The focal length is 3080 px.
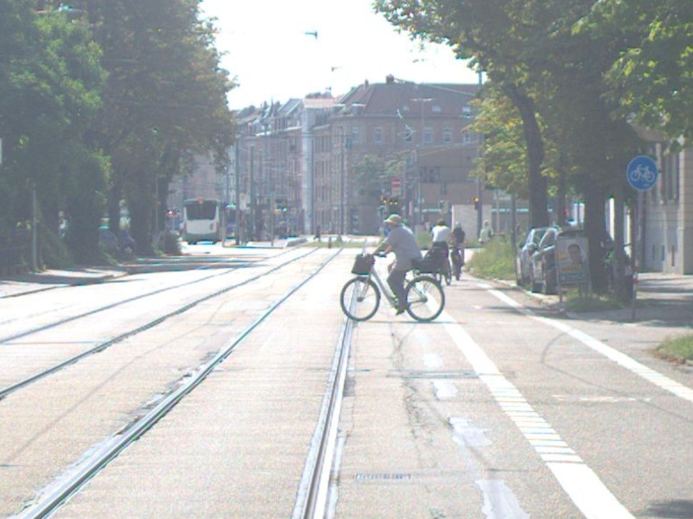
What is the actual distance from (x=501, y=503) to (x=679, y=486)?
2.01 meters

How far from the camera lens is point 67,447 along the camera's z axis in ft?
69.6

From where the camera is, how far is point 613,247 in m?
61.8

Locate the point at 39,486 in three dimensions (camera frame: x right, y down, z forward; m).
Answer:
(-1.80, 1.32, 18.07)

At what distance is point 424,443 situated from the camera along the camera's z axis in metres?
21.8

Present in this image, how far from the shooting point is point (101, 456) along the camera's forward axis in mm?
20432

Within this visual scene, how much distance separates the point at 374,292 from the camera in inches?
1936

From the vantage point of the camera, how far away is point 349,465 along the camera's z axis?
20249mm

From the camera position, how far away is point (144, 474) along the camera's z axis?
18887 millimetres

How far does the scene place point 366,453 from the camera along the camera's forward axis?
68.3ft

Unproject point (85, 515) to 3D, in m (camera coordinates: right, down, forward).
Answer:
(-1.37, 1.34, 16.21)

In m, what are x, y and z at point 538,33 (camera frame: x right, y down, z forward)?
(3.87, -4.52, 62.15)

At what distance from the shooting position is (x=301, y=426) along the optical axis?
933 inches
